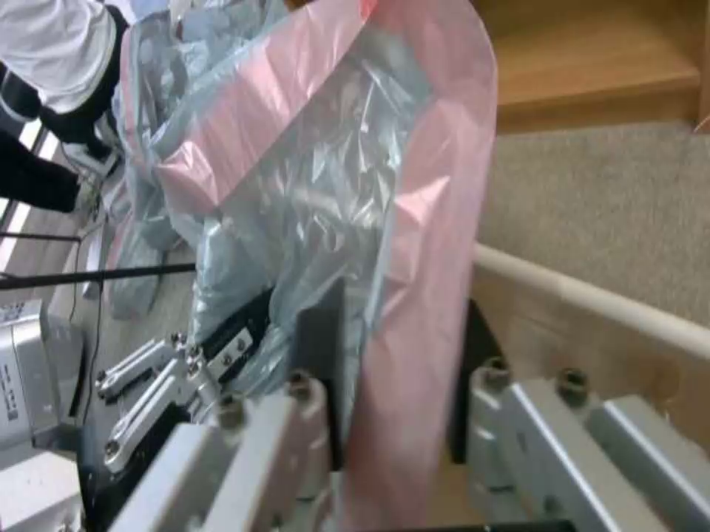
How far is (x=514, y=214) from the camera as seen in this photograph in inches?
18.52

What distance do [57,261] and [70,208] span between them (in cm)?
23.1

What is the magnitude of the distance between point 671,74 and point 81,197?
8.117ft

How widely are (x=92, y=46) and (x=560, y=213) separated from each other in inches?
66.63

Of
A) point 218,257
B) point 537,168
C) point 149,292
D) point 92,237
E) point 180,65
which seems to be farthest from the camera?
point 92,237

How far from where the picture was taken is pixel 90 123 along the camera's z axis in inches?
59.70

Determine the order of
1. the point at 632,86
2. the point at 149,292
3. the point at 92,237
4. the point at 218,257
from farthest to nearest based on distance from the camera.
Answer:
the point at 92,237 > the point at 149,292 > the point at 632,86 > the point at 218,257

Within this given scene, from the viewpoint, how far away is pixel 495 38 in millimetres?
486

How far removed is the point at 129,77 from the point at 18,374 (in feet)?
3.034

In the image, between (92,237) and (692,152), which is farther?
(92,237)

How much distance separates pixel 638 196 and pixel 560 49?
0.504 feet

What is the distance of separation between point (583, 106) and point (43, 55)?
1.762 m

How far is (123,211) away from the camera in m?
1.364

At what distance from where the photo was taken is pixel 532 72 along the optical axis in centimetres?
43.5

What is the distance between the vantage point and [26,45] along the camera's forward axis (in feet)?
4.306

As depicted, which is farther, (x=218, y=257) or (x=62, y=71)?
(x=62, y=71)

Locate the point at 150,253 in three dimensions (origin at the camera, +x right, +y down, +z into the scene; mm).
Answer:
(-631, -38, 1112)

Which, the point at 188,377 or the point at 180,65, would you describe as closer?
the point at 188,377

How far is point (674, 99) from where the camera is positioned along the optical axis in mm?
369

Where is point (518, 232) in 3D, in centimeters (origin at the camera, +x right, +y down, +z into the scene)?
(20.9, -3.6, 46.1)

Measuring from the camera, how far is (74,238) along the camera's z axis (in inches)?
75.01

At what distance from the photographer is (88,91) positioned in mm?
1407

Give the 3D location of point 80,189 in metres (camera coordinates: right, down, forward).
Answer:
(-1.554, -0.341, 2.031)
